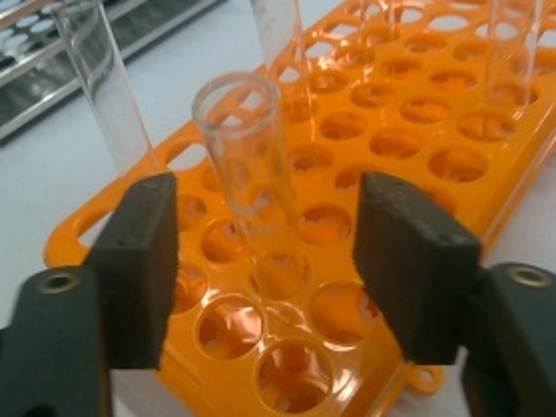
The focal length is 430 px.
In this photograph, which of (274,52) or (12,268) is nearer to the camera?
(274,52)

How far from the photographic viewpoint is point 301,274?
12.8cm

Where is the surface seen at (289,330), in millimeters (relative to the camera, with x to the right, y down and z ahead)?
(3, 33, 117)

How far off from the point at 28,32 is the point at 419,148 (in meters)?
0.279

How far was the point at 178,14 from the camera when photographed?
1.171 ft

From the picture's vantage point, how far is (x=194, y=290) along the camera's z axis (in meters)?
0.131

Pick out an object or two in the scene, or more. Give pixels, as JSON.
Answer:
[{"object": "clear tube", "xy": [248, 186]}]

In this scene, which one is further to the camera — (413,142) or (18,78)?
(18,78)

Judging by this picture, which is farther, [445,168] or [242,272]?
[445,168]

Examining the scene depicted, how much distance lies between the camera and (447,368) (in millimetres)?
156

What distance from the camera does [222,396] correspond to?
0.351ft

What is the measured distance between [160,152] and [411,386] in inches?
4.93

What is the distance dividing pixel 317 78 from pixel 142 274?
0.149 metres

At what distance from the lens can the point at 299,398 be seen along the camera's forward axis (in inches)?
4.28

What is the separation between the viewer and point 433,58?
194 millimetres

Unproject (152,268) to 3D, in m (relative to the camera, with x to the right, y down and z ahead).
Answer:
(-0.022, 0.011, 0.075)

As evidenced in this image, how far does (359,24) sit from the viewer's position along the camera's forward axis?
224 mm

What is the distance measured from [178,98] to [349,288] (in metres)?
0.215
